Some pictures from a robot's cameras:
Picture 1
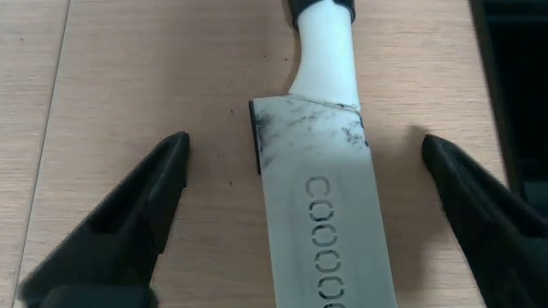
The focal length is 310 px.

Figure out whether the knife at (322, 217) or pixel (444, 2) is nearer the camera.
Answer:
the knife at (322, 217)
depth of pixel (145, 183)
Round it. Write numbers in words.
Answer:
nine centimetres
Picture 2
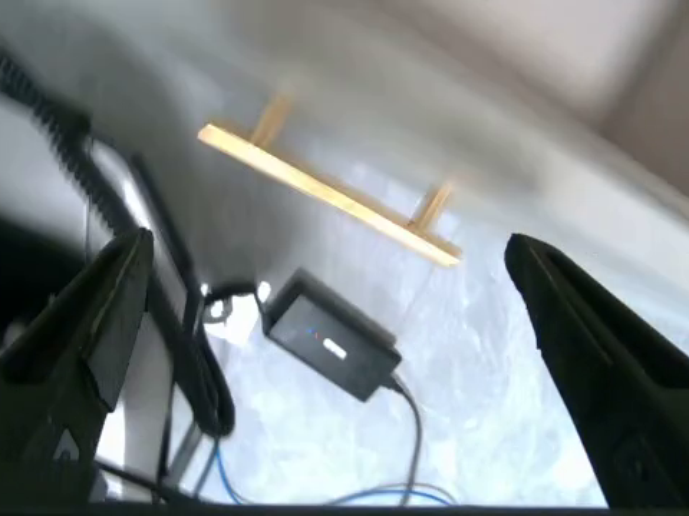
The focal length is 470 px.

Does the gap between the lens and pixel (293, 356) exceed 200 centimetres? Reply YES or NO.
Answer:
NO
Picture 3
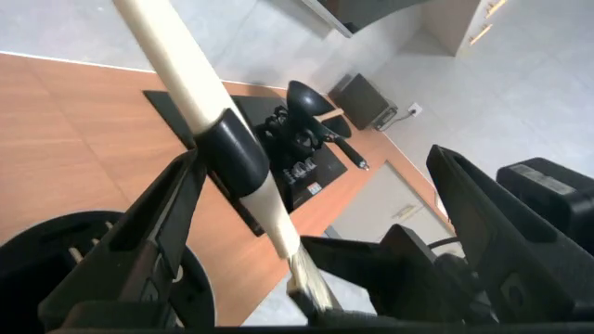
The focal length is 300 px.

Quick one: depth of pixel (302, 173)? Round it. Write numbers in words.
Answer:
eighty-one centimetres
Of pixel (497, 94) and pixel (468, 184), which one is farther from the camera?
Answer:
pixel (497, 94)
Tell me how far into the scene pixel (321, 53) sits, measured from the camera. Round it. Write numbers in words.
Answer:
one hundred eighteen centimetres
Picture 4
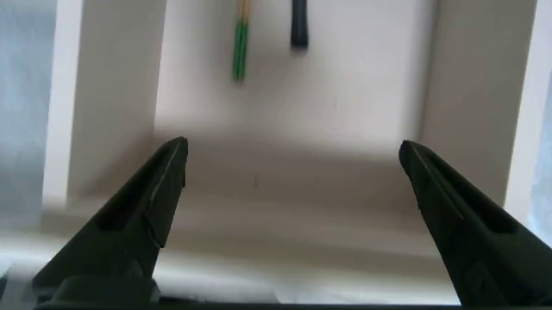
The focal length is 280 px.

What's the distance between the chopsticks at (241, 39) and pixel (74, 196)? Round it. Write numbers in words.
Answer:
twenty-four centimetres
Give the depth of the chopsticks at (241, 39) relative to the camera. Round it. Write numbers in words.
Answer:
thirty-four centimetres
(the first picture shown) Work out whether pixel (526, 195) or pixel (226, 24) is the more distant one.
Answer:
pixel (226, 24)
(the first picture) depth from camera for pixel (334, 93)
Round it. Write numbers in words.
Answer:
twelve centimetres
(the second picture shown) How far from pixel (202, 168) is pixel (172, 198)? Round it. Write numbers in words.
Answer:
six centimetres
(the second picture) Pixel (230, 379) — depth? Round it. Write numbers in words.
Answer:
seventy-seven centimetres
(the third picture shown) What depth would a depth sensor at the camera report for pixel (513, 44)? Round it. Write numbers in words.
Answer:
one hundred fifty-four centimetres
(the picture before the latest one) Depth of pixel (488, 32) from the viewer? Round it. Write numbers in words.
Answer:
one hundred fifty-two centimetres
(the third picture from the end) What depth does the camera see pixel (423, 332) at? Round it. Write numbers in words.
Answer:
eighty centimetres
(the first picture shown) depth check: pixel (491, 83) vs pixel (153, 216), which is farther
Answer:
pixel (491, 83)
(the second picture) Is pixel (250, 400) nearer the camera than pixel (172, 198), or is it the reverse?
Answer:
pixel (172, 198)
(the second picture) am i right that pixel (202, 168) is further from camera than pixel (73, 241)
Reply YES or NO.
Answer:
YES
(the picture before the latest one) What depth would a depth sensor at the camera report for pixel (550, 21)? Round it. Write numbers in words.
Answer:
one hundred forty-five centimetres
